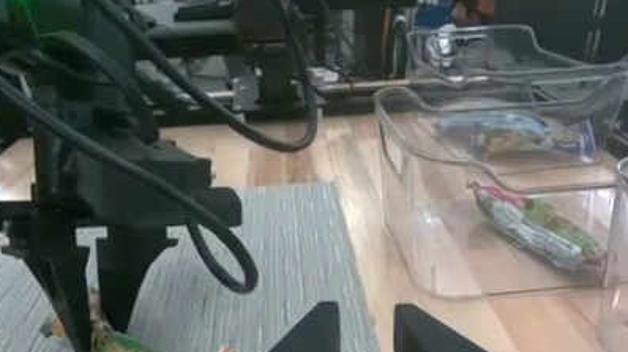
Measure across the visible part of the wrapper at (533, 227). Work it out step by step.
Physical span ≈ 3.4 cm
Opposite edges: (524, 244), (548, 205)
Apparent span = sqrt((548 - 524)^2 + (244 - 205)^2) = 46 px
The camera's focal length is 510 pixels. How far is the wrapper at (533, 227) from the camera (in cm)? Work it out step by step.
Depth = focal length * physical span / apparent span = 510 * 3.4 / 46 = 37.7 cm
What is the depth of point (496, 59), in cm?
61.2
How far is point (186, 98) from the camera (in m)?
0.722
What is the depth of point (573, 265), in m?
0.365
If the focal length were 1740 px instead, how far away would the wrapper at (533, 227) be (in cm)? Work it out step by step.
Depth = focal length * physical span / apparent span = 1740 * 3.4 / 46 = 128.6 cm
